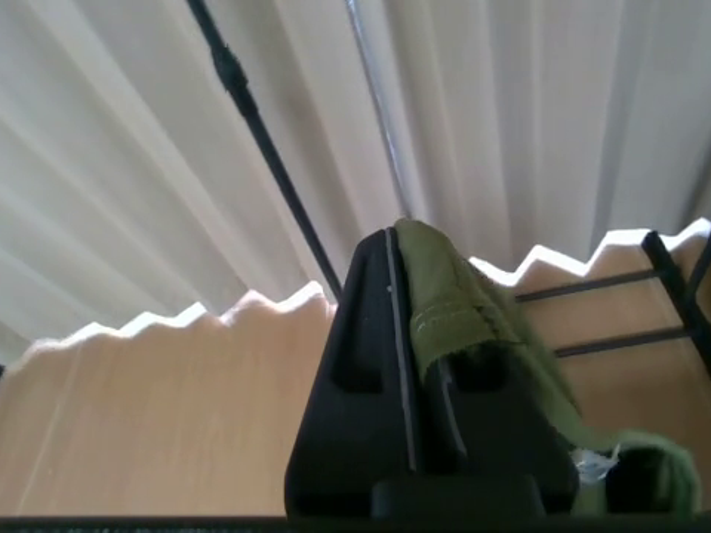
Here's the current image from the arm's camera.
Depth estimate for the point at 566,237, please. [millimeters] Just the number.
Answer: 1183
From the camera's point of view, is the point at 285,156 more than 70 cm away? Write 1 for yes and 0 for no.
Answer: 1
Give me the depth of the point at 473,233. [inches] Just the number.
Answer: 47.0
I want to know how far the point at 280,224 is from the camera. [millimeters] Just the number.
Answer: 1195
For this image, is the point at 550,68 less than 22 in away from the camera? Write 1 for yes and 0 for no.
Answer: 0
